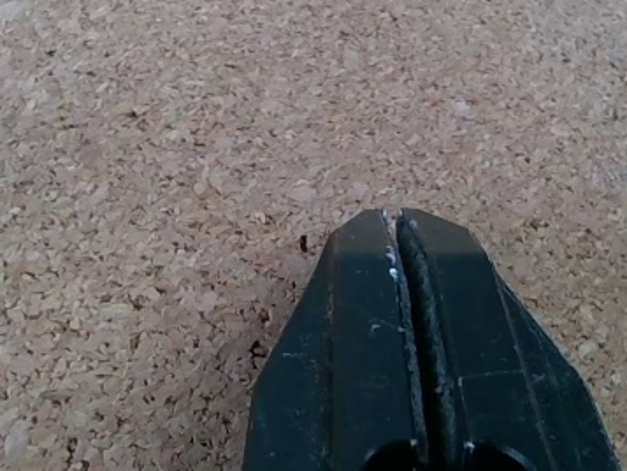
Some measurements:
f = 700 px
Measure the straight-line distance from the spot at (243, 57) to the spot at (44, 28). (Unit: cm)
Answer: around 3.8 cm
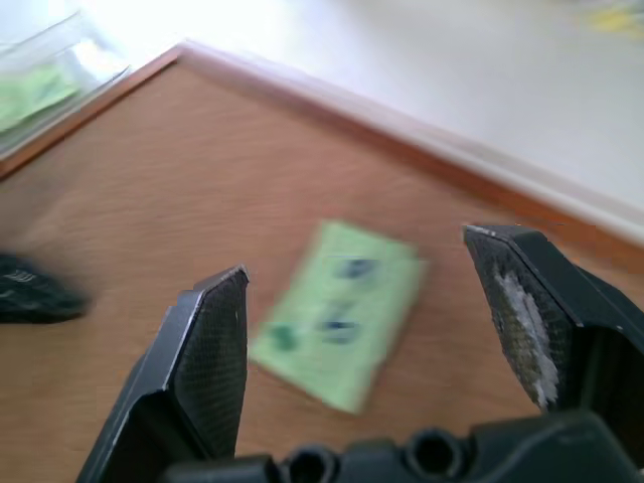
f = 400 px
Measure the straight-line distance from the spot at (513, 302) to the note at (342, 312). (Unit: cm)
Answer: around 10.8 cm
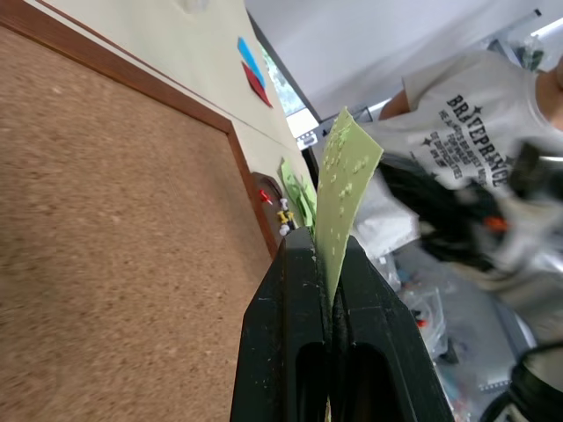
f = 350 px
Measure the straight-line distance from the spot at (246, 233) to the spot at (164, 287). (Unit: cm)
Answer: around 11.5 cm
